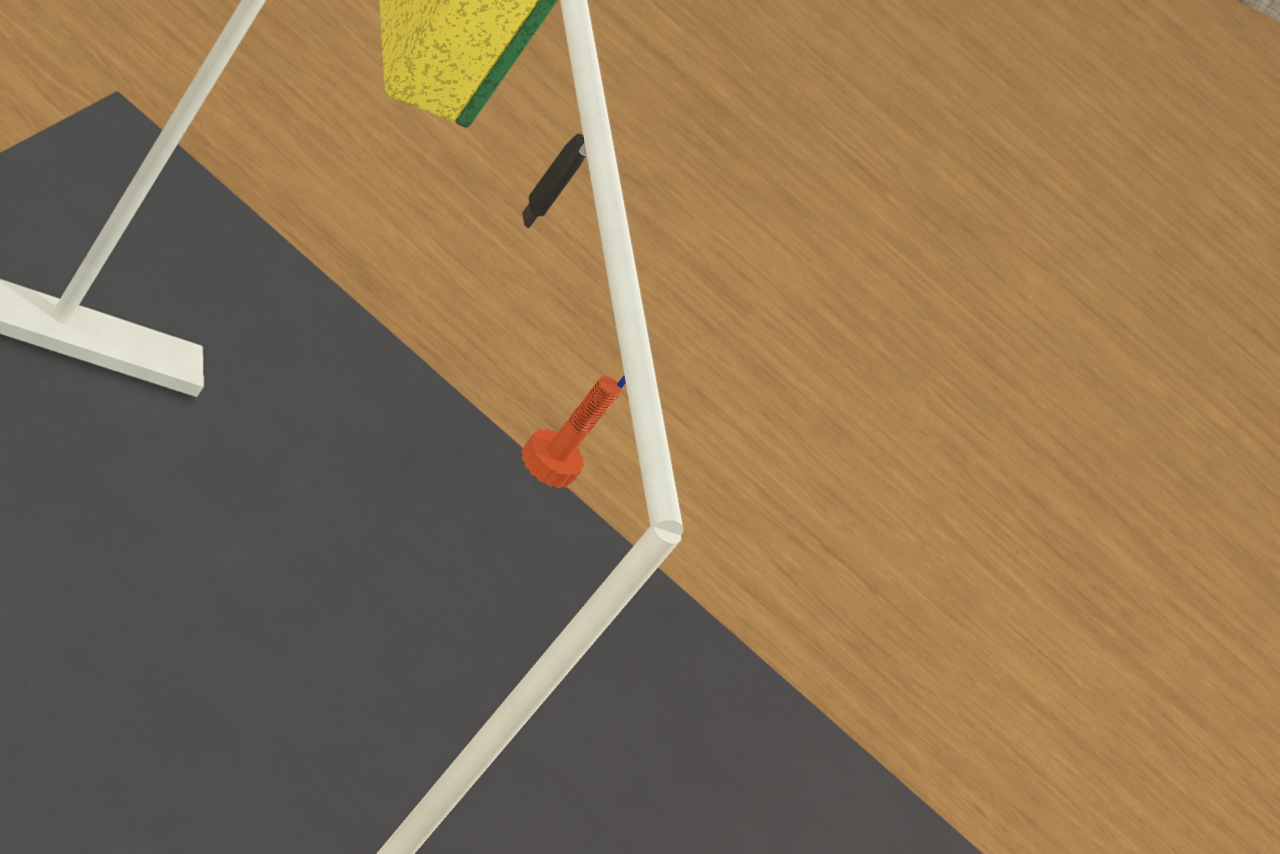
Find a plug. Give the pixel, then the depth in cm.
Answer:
(554,180), 96.8 cm

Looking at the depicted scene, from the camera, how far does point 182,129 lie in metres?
1.38

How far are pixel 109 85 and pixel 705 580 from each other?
2.419 feet

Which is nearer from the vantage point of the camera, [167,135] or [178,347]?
[167,135]

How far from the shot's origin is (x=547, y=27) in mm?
3250

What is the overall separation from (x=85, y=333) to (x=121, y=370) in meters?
0.03

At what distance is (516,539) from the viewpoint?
1554mm

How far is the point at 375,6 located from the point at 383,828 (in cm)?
184.9

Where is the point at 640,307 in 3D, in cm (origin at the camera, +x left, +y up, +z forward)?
(0.0, 3.7, 89.2)

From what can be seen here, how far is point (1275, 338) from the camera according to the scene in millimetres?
3718

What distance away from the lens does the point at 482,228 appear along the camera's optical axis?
291.5 cm

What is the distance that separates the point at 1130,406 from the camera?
133.54 inches

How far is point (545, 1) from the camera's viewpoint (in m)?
1.11

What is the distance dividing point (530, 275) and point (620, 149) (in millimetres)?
310

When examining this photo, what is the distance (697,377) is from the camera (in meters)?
2.94

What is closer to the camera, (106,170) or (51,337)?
(51,337)

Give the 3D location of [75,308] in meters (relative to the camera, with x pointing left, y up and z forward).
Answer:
(0.285, 0.060, 1.450)

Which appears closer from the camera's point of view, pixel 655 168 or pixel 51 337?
pixel 51 337
